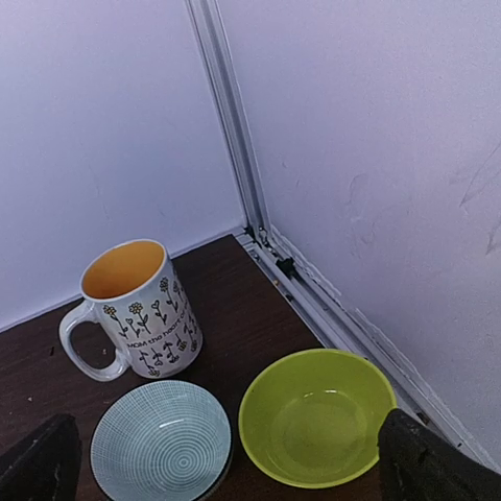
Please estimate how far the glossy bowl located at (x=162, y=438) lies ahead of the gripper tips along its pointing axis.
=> 4.4 in
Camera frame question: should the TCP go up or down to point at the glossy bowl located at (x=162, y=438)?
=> Down
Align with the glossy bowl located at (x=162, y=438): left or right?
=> Left
